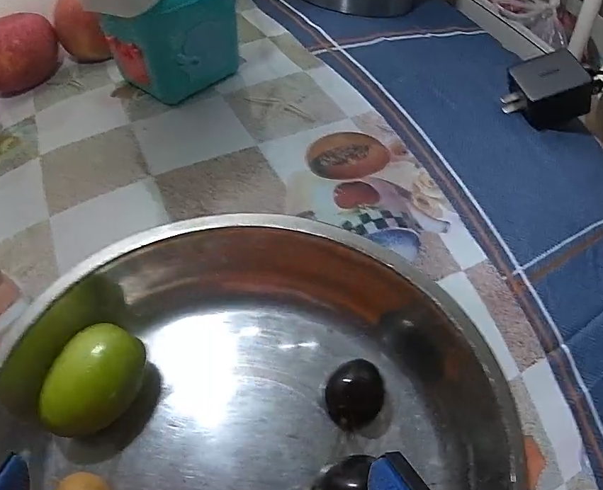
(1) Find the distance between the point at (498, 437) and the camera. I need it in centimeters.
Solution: 15.1 centimeters
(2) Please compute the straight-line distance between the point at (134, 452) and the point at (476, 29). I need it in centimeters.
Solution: 47.8 centimeters
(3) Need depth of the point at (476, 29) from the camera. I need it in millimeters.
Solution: 396 millimeters
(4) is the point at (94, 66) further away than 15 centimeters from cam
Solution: Yes
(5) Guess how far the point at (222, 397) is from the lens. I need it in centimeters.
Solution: 18.0 centimeters
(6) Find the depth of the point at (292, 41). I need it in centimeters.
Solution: 33.9 centimeters
